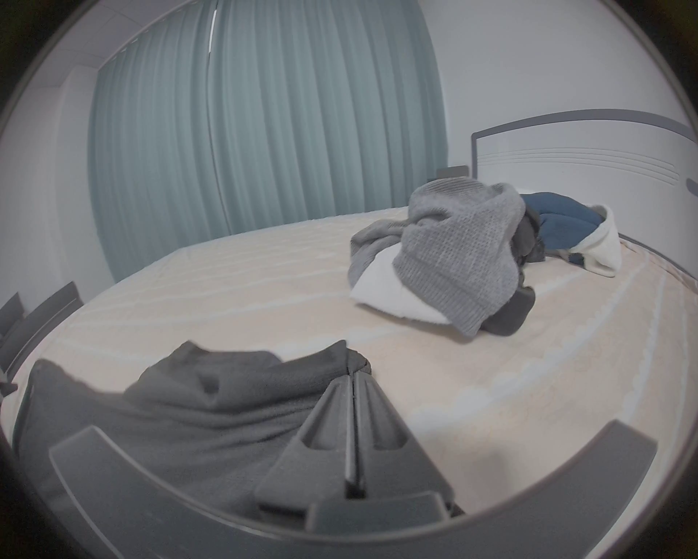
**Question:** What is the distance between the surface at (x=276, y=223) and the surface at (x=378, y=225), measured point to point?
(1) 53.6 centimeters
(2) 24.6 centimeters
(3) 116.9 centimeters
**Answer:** 3

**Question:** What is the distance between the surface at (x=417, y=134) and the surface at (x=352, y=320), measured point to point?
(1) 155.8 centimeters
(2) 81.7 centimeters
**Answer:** 1

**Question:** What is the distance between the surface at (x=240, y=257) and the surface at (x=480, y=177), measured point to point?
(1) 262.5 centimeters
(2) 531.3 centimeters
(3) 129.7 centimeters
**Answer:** 3

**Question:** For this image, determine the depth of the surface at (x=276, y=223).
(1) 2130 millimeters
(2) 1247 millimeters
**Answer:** 2

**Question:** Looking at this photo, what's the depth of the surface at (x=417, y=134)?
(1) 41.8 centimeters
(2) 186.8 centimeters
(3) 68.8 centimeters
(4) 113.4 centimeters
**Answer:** 4

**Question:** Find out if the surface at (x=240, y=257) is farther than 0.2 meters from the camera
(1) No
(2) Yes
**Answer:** 2

